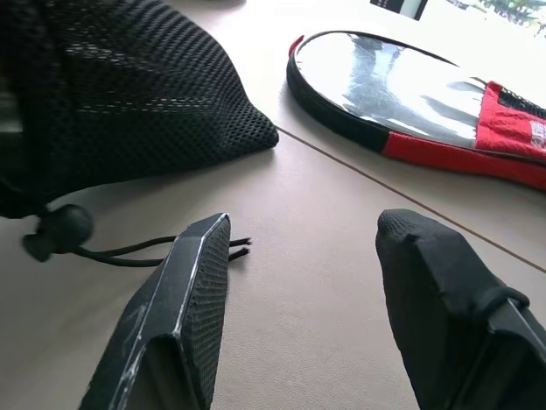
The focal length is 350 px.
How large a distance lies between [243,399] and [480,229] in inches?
6.01

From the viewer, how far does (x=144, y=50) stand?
0.132 meters

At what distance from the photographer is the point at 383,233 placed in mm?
92

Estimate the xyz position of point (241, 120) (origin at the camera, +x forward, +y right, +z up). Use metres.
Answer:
(0.182, -0.016, 0.044)

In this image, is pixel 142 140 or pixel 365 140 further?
pixel 365 140

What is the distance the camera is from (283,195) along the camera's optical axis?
172mm

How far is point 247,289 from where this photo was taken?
0.423 feet

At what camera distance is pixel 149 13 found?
0.452ft

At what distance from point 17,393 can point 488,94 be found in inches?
12.58

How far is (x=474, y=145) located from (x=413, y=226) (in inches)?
6.46

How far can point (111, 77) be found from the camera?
0.118 metres

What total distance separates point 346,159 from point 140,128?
11.8 cm

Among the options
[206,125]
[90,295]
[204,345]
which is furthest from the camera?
[206,125]

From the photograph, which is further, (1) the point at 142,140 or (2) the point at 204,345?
(1) the point at 142,140

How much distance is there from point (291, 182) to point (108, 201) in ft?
0.286

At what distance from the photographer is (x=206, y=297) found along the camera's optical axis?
7.3 cm

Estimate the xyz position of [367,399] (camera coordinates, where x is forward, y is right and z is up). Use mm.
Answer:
(108, 29, -61)

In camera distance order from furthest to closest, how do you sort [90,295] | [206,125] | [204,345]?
[206,125]
[90,295]
[204,345]

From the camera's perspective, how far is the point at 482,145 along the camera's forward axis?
207 mm

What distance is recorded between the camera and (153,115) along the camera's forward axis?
0.136 meters

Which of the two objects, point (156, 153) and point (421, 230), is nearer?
point (421, 230)

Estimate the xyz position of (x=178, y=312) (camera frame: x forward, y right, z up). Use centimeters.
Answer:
(5.9, -1.6, -1.8)

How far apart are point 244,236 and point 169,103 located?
0.063 metres
